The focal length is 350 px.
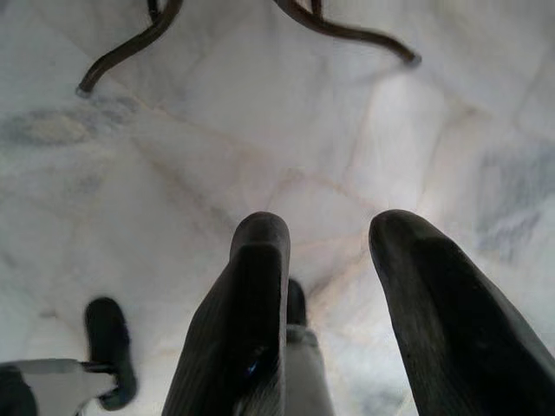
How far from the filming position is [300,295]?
2.113ft

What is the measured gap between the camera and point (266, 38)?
2.239ft

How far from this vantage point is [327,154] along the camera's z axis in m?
0.668

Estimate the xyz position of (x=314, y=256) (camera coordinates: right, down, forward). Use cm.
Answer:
(6.6, 9.8, 65.5)

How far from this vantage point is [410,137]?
2.199ft

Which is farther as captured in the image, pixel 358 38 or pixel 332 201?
pixel 332 201

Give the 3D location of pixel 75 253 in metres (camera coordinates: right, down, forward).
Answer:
(-0.385, 0.094, 0.658)

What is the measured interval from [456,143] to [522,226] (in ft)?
0.659

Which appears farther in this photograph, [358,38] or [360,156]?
[360,156]

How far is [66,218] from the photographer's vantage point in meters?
0.662

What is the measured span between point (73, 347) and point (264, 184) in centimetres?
46.9

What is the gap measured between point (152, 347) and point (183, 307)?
93mm

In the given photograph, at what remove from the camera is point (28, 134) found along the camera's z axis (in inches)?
26.63

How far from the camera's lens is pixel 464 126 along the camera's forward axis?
0.673 m

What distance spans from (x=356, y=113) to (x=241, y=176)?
0.828 feet

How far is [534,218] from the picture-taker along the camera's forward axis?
66.4cm

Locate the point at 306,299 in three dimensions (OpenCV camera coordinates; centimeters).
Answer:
(5.1, 17.8, 65.0)

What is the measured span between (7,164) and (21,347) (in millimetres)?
347

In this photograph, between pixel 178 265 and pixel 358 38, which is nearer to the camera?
pixel 358 38

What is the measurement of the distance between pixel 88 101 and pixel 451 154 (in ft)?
2.330

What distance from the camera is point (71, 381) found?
1.556 feet
